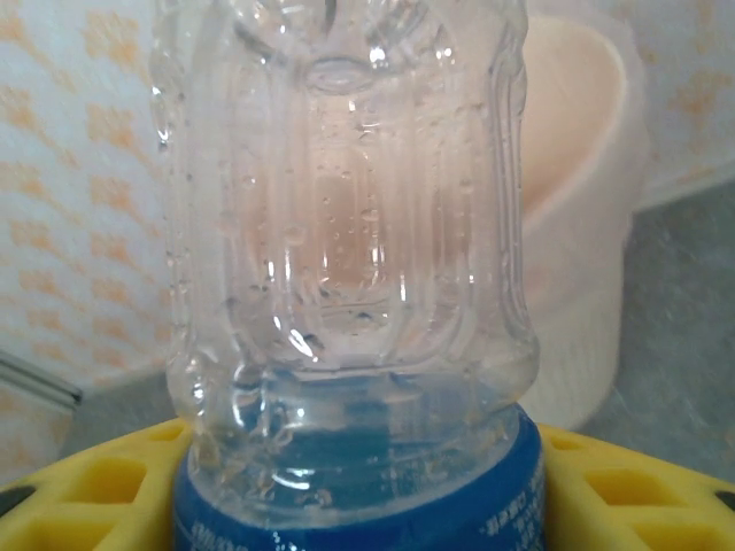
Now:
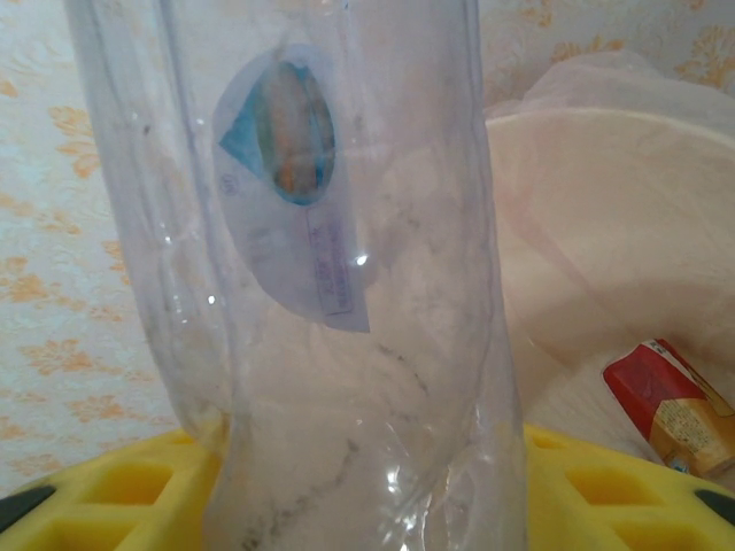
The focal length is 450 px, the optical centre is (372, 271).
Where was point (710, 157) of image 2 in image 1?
[577, 37]
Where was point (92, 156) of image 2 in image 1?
out of view
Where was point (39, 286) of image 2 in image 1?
[133, 53]
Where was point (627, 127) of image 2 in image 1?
[547, 26]
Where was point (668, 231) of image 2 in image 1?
[559, 120]
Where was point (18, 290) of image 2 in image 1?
[117, 50]
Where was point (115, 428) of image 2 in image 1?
[112, 221]
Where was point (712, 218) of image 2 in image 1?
[577, 93]
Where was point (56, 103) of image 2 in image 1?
out of view
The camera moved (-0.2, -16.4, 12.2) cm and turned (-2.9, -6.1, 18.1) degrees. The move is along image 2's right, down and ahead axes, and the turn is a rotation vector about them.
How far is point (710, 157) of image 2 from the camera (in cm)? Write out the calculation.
Same point in image 1: (577, 37)
Lens distortion: small
Without the rotation = (577, 37) rotated by (2.9, 6.1, -18.1) degrees = (549, -70)
Disparity in y = -70 − 157 = -227 px
Pixels from centre = -70 − 271 = -341 px
Depth = (focal length × move down − pixels from centre × move ahead) / disparity = (450 × (-16.4) − (-341) × 12.2) / (-227) = (-7380 − (-4160.2)) / (-227) = -3219.8 / (-227) = 14.2 cm
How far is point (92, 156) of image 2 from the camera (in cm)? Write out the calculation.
Same point in image 1: out of view, so can't triangulate
Depth by eye ≈ 25.2 cm
